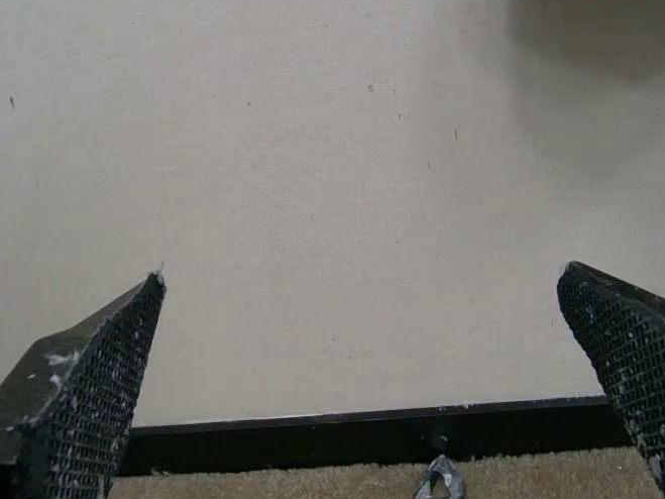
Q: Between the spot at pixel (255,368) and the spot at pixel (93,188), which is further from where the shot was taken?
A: The farther one is the spot at pixel (255,368).
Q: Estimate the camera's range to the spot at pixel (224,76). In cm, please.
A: Its depth is about 43.2 centimetres.
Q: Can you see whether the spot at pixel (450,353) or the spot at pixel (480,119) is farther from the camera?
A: The spot at pixel (450,353) is farther.
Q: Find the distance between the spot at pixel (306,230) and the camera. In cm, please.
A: The spot at pixel (306,230) sits about 48.5 centimetres away.
